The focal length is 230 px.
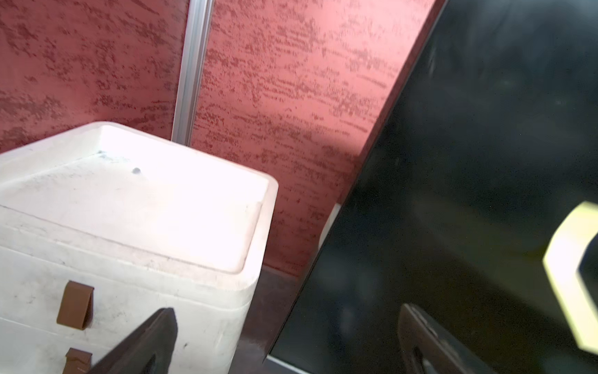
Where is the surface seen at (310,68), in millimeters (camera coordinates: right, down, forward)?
(22, -223, 469)

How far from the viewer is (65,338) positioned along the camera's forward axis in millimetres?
193

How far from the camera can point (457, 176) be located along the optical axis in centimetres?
13.4

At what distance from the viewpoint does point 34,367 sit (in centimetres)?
20.1

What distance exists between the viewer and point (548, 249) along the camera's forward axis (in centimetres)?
14.3

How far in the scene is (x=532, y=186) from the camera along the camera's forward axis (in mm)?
132

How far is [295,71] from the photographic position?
47.2 centimetres

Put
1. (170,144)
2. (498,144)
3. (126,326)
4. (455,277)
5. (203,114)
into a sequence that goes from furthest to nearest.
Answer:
(203,114) > (170,144) > (126,326) > (455,277) > (498,144)

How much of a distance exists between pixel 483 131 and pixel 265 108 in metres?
0.43

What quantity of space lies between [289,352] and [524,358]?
6.53 inches

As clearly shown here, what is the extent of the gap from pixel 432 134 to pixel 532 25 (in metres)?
0.06

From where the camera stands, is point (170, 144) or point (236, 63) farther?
point (236, 63)

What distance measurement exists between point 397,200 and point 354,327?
9.8 cm

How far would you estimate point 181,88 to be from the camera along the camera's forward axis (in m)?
0.47

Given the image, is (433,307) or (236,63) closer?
(433,307)

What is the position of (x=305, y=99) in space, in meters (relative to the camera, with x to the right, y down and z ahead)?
(0.012, -0.172, 0.487)

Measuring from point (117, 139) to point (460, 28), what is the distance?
0.39 metres

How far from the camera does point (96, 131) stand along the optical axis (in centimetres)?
29.9

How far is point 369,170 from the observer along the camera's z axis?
13.7cm

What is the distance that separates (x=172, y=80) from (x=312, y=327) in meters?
0.48

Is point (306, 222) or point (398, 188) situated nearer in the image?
point (398, 188)

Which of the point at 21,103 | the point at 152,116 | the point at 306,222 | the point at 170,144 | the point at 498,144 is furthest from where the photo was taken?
the point at 306,222

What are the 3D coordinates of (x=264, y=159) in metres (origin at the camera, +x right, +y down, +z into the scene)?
(-0.082, -0.060, 0.535)
